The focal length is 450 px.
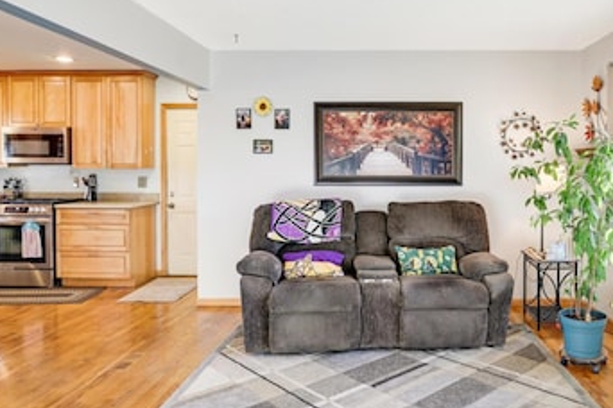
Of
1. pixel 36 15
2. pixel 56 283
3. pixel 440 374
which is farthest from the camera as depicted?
pixel 56 283

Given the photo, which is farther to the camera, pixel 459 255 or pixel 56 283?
pixel 56 283

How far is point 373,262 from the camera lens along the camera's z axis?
11.1 feet

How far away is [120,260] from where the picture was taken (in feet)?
17.1

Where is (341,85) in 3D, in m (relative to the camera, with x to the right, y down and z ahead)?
(0.35, -1.09, 4.04)

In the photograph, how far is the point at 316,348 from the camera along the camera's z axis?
10.5ft

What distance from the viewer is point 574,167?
2.66 meters

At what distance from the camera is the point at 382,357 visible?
3102 mm

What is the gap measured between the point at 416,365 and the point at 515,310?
4.74ft

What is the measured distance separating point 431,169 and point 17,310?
393 centimetres

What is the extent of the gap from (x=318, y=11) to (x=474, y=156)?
6.17 ft

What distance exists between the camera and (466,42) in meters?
3.53

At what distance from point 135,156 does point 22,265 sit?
1551 mm

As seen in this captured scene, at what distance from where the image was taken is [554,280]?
3.75 metres

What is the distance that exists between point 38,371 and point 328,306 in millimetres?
1838

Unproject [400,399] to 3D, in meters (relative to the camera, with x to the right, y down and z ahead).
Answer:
(0.55, 1.08, 2.53)

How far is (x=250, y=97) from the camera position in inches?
167

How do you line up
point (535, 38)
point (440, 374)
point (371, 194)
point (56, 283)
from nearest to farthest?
point (440, 374), point (535, 38), point (371, 194), point (56, 283)

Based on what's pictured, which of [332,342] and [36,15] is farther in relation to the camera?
[332,342]

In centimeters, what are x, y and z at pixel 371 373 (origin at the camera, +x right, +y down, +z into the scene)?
(44, 105, 289)

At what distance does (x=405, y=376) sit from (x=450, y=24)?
2.45m

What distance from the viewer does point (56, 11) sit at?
7.65 feet

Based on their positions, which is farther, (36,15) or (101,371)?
(101,371)
